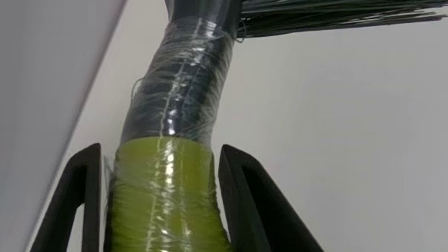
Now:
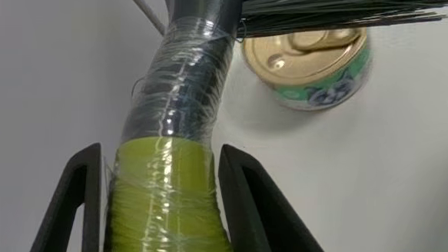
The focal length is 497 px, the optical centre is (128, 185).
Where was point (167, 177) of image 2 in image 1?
moved
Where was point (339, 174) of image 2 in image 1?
out of view
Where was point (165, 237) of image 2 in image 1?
moved
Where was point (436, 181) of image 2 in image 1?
out of view
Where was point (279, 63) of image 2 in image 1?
out of view
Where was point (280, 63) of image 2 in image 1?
out of view
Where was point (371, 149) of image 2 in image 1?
out of view
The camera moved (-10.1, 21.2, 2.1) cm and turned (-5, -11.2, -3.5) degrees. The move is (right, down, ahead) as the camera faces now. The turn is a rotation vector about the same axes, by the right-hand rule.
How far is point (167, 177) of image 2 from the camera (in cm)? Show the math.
Match in image 1: it moved, so can't triangulate
Depth by eye: about 9.6 cm
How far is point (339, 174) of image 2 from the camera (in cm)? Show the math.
Match in image 1: out of view, so can't triangulate
Depth by eye: about 27.7 cm
